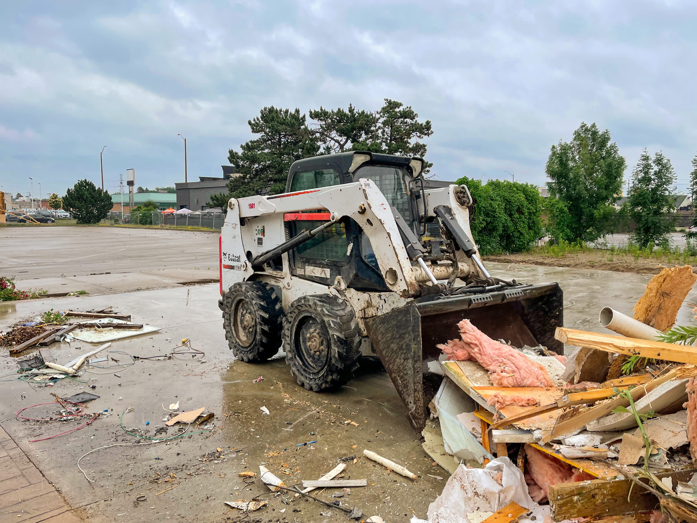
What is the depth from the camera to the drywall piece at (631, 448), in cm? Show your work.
Edges: (626, 433), (626, 465)
True size across the view ≈ 17.5 cm
Apparent size = 465 - 433 = 32 px
Focal length ≈ 500 px
Depth = focal length · true size / apparent size = 500 · 17.5 / 32 = 273.4 cm
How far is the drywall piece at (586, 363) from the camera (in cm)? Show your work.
Edges: (565, 364), (611, 364)
True size across the view ≈ 33.5 cm
Apparent size = 611 - 565 = 46 px
Depth = focal length · true size / apparent size = 500 · 33.5 / 46 = 364.1 cm
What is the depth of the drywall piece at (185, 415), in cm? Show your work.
Edges: (166, 422), (201, 412)
True size across the view ≈ 35.8 cm
Apparent size = √((201 - 166)² + (422 - 412)²) = 36 px
Depth = focal length · true size / apparent size = 500 · 35.8 / 36 = 497.2 cm
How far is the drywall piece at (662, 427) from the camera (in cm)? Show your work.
Edges: (643, 426), (686, 414)
True size across the view ≈ 24.4 cm
Apparent size = √((686 - 643)² + (426 - 414)²) = 45 px
Depth = focal length · true size / apparent size = 500 · 24.4 / 45 = 271.1 cm
